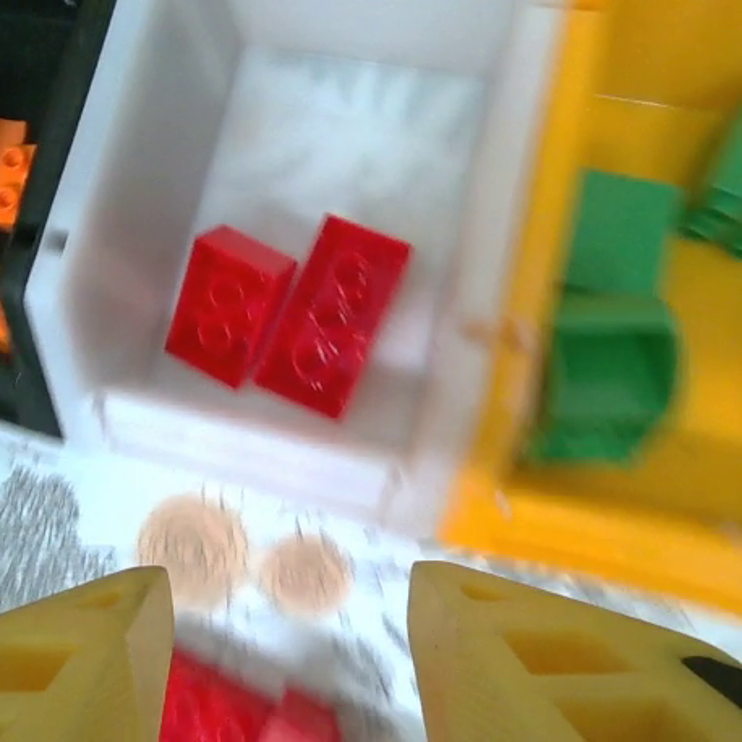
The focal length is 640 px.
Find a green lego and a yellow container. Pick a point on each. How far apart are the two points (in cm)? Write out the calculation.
Green lego: pixel (626, 219), depth ≈ 18.9 cm
Yellow container: pixel (665, 44), depth ≈ 19.3 cm
Difference in the image plane ≈ 5.7 cm
Depth difference = 19.3 − 18.9 = 0.4 cm
Total distance = √(difference in the image plane² + depth difference²) = √(5.7² + 0.4²) = 5.7 cm
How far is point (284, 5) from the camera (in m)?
0.227
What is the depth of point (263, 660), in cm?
21.9
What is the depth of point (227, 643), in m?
0.222
